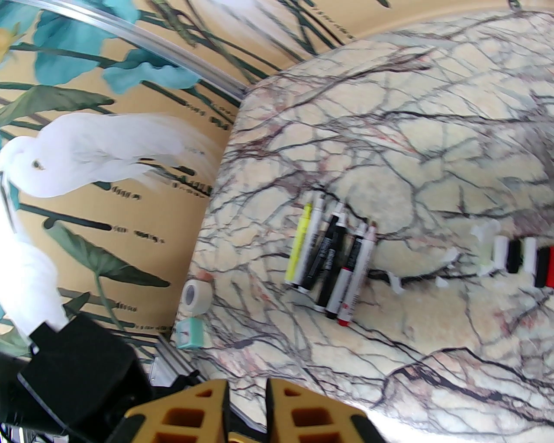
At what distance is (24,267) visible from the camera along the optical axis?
0.511 m

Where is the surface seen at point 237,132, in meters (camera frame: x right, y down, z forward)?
(-0.031, -0.228, 0.704)

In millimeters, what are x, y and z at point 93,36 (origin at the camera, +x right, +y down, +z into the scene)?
(-410, -494, 549)

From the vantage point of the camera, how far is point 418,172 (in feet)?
1.002

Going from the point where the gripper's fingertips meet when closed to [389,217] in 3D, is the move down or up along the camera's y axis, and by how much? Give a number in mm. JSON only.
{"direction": "up", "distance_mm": 57}

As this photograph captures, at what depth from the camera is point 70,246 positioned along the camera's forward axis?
0.581 meters

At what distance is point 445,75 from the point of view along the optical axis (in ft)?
0.952

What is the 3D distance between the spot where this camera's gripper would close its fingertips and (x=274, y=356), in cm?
34.0

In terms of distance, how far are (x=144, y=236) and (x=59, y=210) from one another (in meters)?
0.226

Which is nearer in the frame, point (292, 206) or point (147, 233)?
point (292, 206)

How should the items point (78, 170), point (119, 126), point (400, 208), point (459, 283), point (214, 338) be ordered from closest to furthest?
point (459, 283), point (400, 208), point (214, 338), point (78, 170), point (119, 126)

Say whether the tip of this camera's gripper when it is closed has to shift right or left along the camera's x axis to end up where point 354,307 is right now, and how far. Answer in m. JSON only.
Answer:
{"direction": "right", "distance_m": 0.123}

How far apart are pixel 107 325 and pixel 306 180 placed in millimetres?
582

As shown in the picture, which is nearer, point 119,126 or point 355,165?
point 355,165

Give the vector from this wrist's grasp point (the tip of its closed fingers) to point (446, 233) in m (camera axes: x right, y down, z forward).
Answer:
(0.210, -0.039, 0.168)

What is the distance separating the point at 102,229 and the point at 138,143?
0.227 meters

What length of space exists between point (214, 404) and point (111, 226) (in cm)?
65.5

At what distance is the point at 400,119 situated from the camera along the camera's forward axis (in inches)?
13.53

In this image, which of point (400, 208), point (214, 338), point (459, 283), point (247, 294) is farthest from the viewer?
point (214, 338)

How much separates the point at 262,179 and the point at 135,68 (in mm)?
464

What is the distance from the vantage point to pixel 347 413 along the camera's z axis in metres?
0.059

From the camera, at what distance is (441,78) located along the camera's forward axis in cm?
29.5

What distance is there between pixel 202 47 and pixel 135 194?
41.7cm

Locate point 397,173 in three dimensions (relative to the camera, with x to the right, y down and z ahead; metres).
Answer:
(0.187, -0.064, 0.330)

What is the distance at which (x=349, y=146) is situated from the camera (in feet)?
1.333

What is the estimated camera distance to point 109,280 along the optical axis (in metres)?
0.641

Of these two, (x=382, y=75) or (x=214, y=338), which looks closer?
(x=382, y=75)
